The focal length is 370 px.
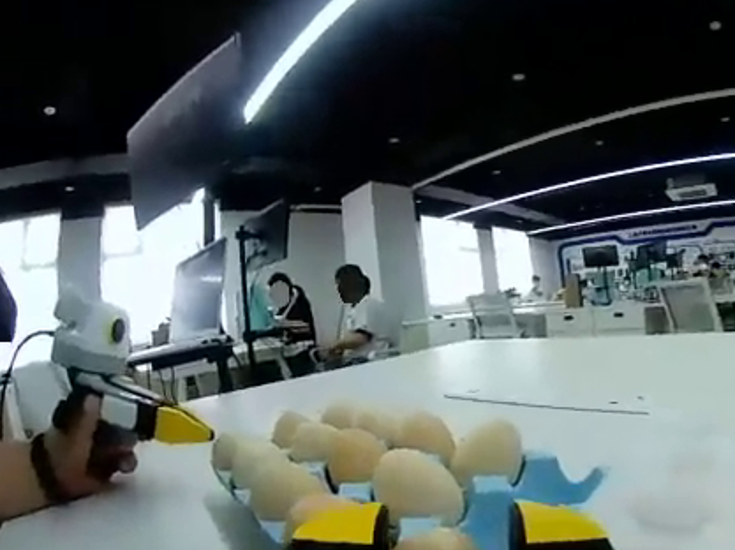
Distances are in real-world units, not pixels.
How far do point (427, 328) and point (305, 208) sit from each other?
8.579ft

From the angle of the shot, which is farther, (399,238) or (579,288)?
(399,238)

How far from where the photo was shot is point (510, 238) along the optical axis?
5.355m

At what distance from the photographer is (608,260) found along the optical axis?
448.8cm

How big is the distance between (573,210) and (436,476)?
5.890 meters

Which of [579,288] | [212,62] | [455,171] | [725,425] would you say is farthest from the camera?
[455,171]

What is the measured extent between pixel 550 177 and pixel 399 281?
2504 millimetres

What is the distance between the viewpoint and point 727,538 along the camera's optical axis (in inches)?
2.10

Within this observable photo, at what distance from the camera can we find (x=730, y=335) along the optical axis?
488 mm

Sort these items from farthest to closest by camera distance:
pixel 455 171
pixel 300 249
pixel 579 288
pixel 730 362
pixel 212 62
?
pixel 300 249 > pixel 455 171 > pixel 579 288 > pixel 212 62 > pixel 730 362

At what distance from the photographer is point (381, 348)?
2.248 metres

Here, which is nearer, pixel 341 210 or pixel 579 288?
pixel 579 288

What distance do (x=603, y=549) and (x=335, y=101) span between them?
3.277 m

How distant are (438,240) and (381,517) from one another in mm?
5316

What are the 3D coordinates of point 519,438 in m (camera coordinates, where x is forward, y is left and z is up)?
(0.175, -0.080, -0.088)

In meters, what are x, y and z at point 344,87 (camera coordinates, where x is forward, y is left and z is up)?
(2.734, 0.254, 1.513)

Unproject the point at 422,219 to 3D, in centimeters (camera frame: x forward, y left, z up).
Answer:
(532.1, -76.9, 81.1)

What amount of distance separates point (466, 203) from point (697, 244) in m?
3.497

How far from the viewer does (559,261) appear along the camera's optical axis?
5.154 metres

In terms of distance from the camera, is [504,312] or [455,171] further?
[455,171]

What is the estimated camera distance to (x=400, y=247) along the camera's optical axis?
461.9 cm

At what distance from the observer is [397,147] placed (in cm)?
376.8

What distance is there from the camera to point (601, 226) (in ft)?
15.771
